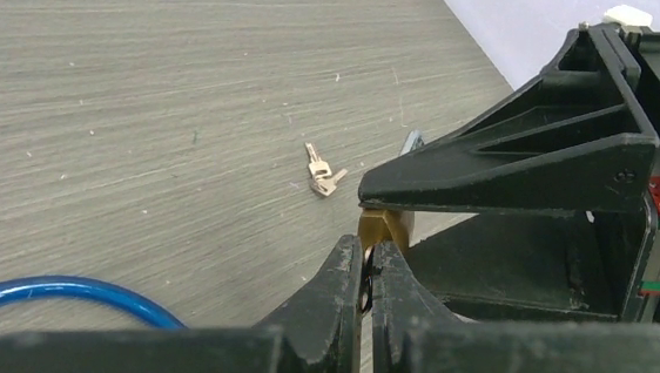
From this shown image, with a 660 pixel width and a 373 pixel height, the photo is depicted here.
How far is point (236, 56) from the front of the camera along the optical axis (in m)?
0.485

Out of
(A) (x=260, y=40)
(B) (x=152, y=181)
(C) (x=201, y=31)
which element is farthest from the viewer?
(A) (x=260, y=40)

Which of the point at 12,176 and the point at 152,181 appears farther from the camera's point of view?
the point at 152,181

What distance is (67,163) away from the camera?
34.7 cm

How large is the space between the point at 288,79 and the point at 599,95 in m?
0.375

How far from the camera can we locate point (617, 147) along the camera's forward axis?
0.120m

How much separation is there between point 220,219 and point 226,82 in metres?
0.143

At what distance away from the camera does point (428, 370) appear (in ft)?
0.107

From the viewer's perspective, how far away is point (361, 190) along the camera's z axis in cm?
14.9

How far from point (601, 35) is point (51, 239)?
12.23 inches

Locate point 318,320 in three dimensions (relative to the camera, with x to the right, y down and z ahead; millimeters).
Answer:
(-2, 23, 85)

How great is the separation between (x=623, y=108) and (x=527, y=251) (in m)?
0.058

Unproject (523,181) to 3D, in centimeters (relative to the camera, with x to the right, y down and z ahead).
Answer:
(5.2, -0.1, 13.2)

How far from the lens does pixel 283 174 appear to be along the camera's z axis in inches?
17.04

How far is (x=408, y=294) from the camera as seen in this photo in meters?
0.097

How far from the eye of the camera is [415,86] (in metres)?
0.613

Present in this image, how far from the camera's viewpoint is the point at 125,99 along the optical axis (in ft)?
1.305

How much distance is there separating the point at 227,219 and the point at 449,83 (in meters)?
0.395

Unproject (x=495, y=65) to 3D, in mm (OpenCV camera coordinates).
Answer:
(259, -190, 776)

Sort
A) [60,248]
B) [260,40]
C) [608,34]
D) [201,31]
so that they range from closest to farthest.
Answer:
1. [608,34]
2. [60,248]
3. [201,31]
4. [260,40]

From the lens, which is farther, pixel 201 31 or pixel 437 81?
pixel 437 81

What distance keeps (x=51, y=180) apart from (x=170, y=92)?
0.124m
